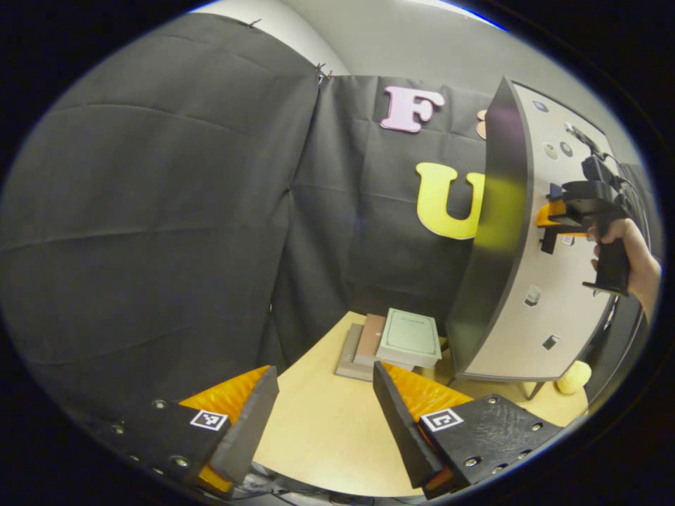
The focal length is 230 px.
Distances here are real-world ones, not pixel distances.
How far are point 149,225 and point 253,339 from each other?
64.5 centimetres

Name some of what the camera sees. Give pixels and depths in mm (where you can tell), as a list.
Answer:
- wooden table [327, 436]
- cabinet [495, 231]: 451 mm

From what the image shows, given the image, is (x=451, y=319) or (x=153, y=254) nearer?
(x=153, y=254)

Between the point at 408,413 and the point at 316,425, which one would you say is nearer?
the point at 408,413

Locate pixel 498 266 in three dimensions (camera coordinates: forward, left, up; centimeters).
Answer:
(39.7, -35.0, -3.0)

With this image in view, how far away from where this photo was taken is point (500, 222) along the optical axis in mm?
425

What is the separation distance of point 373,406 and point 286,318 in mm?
643

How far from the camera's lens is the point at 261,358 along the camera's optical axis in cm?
89.4

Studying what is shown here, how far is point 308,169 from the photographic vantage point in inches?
34.21

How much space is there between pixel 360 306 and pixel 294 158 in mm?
752

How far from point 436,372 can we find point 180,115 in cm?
117.6

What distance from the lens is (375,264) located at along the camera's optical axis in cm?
87.9

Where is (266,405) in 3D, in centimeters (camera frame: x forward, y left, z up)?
(10.3, 4.3, -10.6)

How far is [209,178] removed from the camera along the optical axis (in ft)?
1.852

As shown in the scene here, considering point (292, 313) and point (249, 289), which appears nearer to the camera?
point (249, 289)

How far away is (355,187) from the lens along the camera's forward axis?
0.872 meters

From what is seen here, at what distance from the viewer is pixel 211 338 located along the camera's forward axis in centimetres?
66.3

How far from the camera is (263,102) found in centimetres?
62.2
